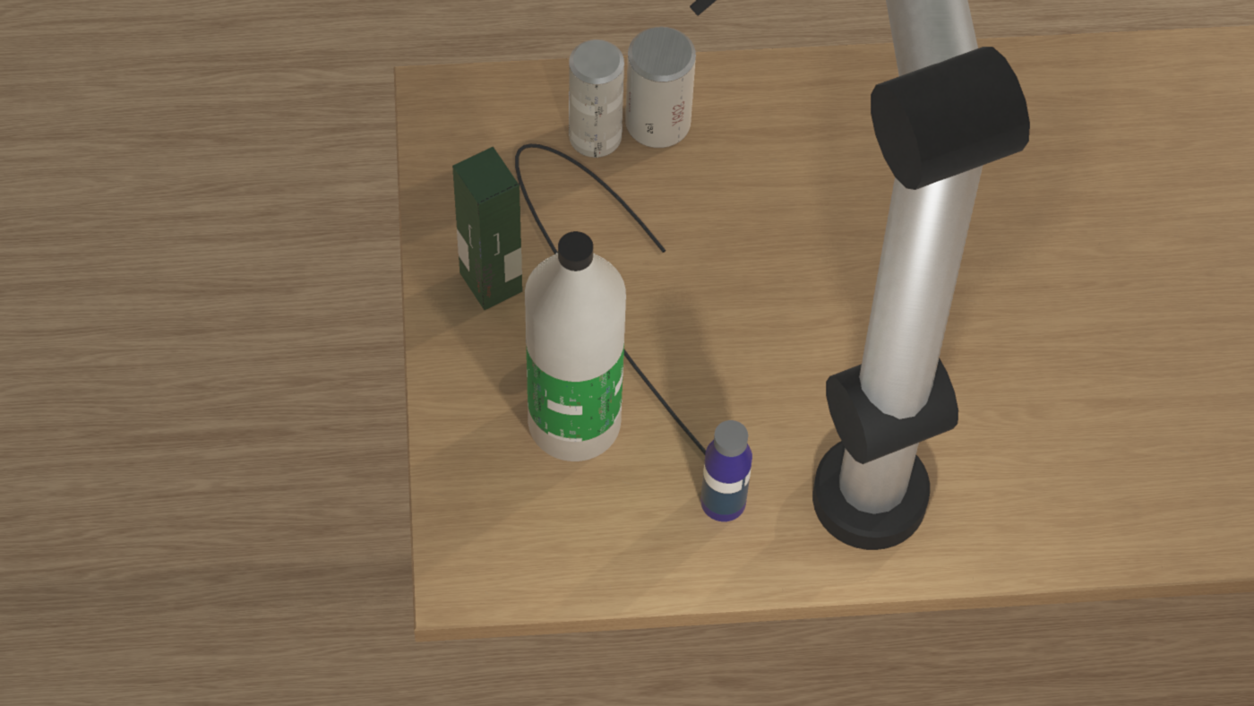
Question: I'd like the distance from the camera to the bottle @ x=574, y=350. Round it.
Answer: 2.2 metres

Question: Judge whether the box @ x=488, y=228 lies more than 4.7 metres away from the camera.
Answer: no

Question: Estimate how far from the lens the can @ x=596, y=98 is. Round it.
Answer: 2.5 metres

Question: Can you tell how far point x=895, y=353 is from the camera? Round it.
Answer: 2.1 metres

Question: At what distance from the camera does point x=855, y=117 appear? Round it.
Answer: 2.6 metres

Question: How far apart are the can @ x=596, y=98 and the box @ x=488, y=228 in real space, point to point? Round it.
Answer: 0.2 metres

Question: What depth would a depth sensor at the camera report for point x=490, y=696? Round it.
Answer: 3.0 metres

Question: Give the depth of point x=492, y=210 relative to the camera. Round it.
Answer: 2.4 metres

